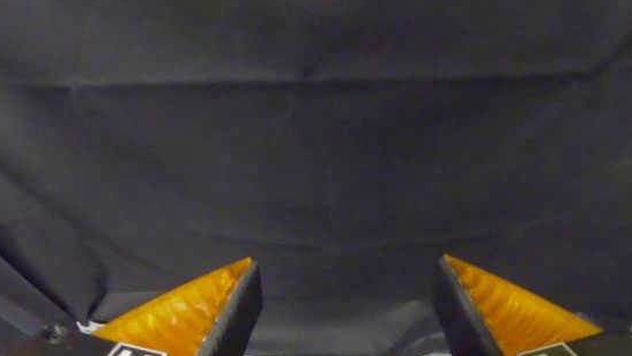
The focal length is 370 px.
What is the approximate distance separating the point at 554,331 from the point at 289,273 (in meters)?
0.471

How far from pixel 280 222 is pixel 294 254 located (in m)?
0.068

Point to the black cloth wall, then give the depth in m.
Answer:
(341,141), 0.386 m

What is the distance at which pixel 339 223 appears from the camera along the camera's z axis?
0.467 metres

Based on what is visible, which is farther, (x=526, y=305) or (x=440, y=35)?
(x=440, y=35)

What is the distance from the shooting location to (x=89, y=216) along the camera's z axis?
1.763ft

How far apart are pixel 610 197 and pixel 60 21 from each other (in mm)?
753

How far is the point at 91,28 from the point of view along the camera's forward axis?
1.039ft

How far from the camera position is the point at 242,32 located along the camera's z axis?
1.022 ft

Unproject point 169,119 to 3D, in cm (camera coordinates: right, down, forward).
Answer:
(-16.5, -6.9, 39.0)

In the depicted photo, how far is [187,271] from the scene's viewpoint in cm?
56.8

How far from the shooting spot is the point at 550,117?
338mm

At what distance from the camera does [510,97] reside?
12.91 inches

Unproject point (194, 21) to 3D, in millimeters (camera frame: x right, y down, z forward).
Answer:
(-118, -163, 307)

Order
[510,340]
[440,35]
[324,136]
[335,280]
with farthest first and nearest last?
[335,280]
[324,136]
[440,35]
[510,340]

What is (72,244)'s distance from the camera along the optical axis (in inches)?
24.06

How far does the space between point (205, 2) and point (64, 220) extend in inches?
20.94

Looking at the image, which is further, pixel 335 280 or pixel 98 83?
pixel 335 280
